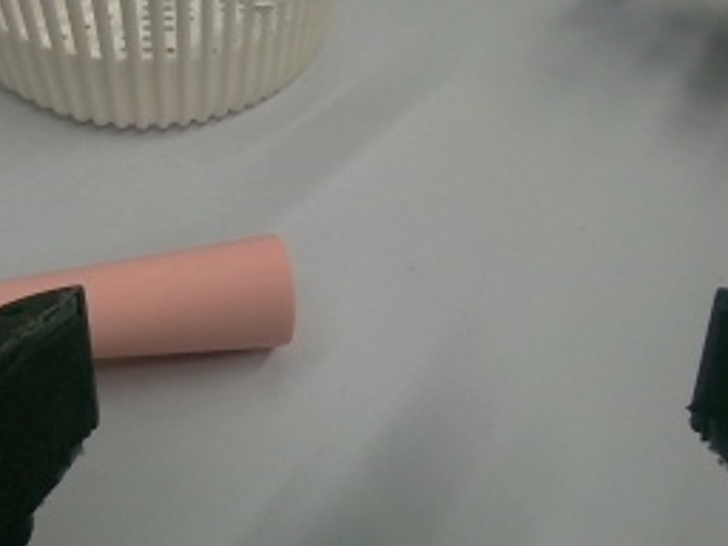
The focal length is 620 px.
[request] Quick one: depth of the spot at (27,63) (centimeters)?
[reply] It's about 19.9 cm away.
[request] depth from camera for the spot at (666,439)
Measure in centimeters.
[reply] Roughly 18.5 cm.
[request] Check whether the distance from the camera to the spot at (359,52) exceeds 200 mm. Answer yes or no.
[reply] Yes.
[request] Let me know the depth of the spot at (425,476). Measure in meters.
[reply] That's 0.163 m.
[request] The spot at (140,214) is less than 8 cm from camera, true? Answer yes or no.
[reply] No.
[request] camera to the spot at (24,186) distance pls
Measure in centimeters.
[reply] That's 19.5 cm.
